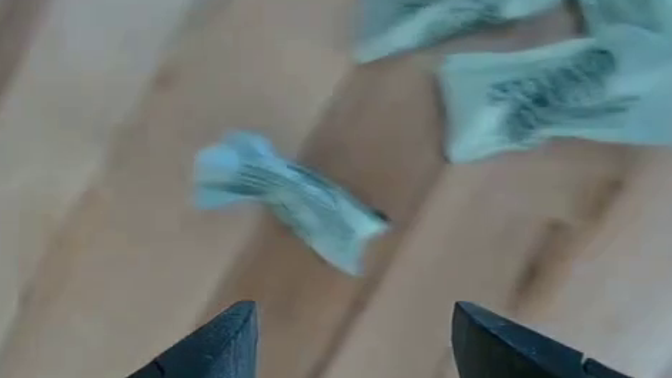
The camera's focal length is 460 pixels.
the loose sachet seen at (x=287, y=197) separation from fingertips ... 1.7 in.
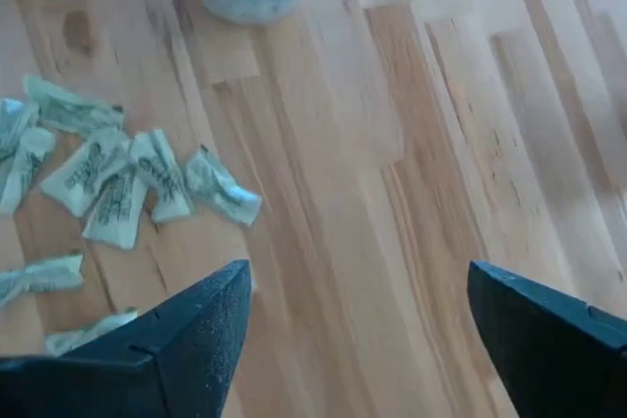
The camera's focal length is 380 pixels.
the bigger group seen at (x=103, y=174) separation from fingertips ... 8.0 in.
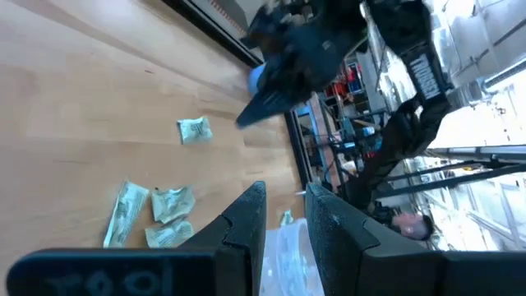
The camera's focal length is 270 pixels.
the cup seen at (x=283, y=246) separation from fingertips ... 8.4 in.
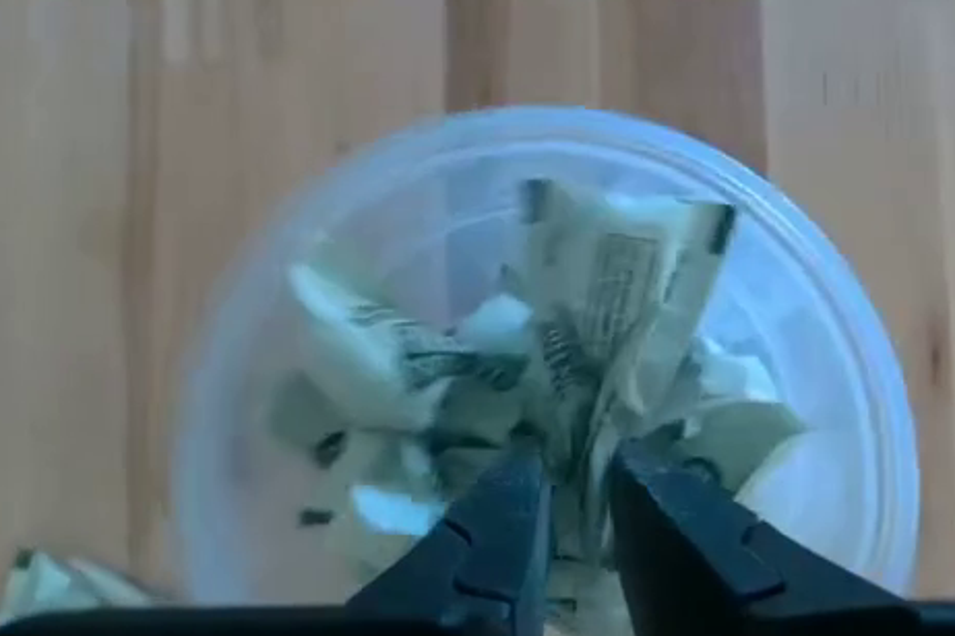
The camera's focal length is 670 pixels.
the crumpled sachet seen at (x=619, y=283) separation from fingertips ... 1.2 in.
